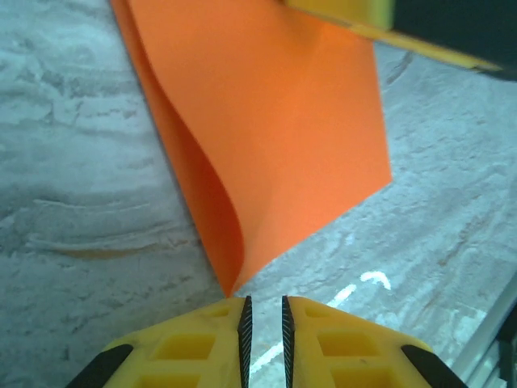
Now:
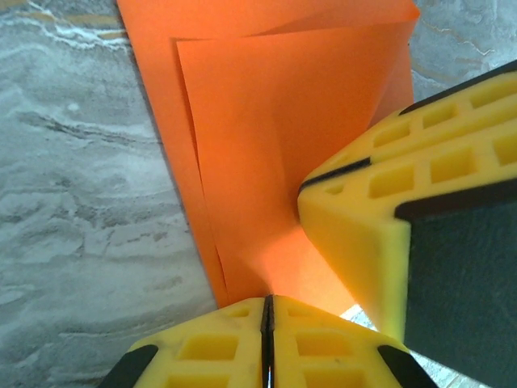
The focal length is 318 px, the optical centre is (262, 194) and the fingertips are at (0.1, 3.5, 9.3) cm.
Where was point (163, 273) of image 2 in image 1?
[135, 152]
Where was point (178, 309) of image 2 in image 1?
[152, 191]
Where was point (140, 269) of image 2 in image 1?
[112, 145]
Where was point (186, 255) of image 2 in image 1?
[155, 137]
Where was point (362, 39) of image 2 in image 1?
out of view
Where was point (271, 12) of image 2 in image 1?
out of view
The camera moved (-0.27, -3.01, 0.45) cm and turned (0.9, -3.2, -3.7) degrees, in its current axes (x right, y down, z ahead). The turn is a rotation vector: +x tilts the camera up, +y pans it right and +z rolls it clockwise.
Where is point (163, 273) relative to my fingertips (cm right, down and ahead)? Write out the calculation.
Same point in image 1: (135, 152)
Lens distortion: small
Without the rotation = (135, 152) rotated by (-0.9, 3.2, 3.7) degrees = (158, 151)
Disparity in y = 151 - 273 = -122 px
Pixels from centre = 151 - 194 = -43 px
Depth = (focal length * move down - pixels from centre * move ahead) / disparity = (318 * (-3.01) - (-43) * 0.45) / (-122) = (-957.18 - (-19.35)) / (-122) = -937.83 / (-122) = 7.7 cm
Right of the camera = (x - centre x) * depth / focal length = (163 - 262) * 7.7 / 318 = -2.4 cm
Down from the camera = (y - centre y) * depth / focal length = (273 - 194) * 7.7 / 318 = 1.9 cm
From the fingertips = (right, down, depth) - fingertips = (-2.4, 1.9, 7.7) - (0.1, 3.5, 9.3) = (-2.5, -1.6, -1.6) cm
Would the fingertips close on that exact spot? no
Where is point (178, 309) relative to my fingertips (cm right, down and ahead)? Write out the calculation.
Same point in image 1: (152, 191)
Lens distortion: small
Without the rotation = (152, 191) rotated by (-0.9, 3.2, 3.7) degrees = (172, 190)
Disparity in y = 190 - 309 = -119 px
Pixels from centre = 190 - 194 = -4 px
Depth = (focal length * move down - pixels from centre * move ahead) / disparity = (318 * (-3.01) - (-4) * 0.45) / (-119) = (-957.18 - (-1.8)) / (-119) = -955.38 / (-119) = 8.0 cm
Right of the camera = (x - centre x) * depth / focal length = (178 - 262) * 8.0 / 318 = -2.1 cm
Down from the camera = (y - centre y) * depth / focal length = (309 - 194) * 8.0 / 318 = 2.9 cm
From the fingertips = (right, down, depth) - fingertips = (-2.1, 2.9, 8.0) - (0.1, 3.5, 9.3) = (-2.2, -0.6, -1.3) cm
Would the fingertips close on that exact spot? maybe
